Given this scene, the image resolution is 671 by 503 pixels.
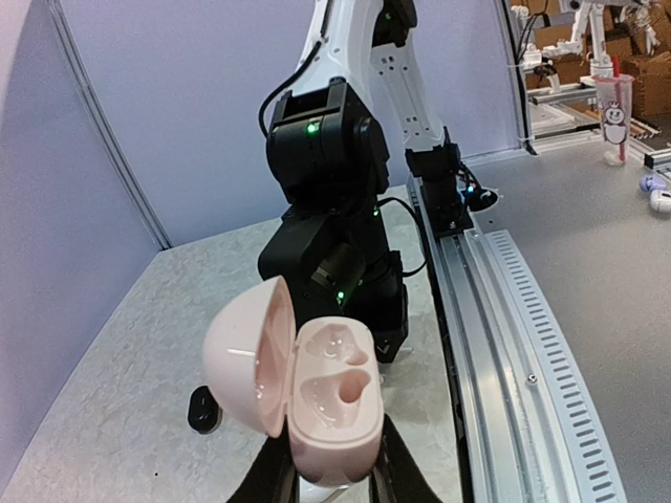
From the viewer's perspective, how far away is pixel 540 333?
34.5cm

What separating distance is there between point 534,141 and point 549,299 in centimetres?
54.7

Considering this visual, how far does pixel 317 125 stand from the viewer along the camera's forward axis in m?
0.24

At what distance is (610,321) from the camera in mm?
315

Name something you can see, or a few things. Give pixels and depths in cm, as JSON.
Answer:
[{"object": "pink case", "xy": [326, 410], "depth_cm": 7.3}]

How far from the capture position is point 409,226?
2.048 feet

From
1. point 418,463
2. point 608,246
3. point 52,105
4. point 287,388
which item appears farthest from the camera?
point 52,105

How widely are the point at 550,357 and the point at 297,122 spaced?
13.22 inches

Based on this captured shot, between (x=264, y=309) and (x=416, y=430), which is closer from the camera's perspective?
(x=264, y=309)

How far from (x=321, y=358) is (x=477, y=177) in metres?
0.70

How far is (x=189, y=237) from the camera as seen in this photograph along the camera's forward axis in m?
0.99

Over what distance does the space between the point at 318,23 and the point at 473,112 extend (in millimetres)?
562

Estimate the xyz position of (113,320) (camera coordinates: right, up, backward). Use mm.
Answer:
(-497, -168, -695)

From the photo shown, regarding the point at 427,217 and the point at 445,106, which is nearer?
the point at 427,217

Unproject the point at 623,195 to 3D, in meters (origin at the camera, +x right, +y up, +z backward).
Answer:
(0.509, 0.089, -0.478)

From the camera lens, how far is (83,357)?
1.969 ft

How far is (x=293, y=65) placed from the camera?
0.71m

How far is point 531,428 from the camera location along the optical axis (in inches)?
10.39
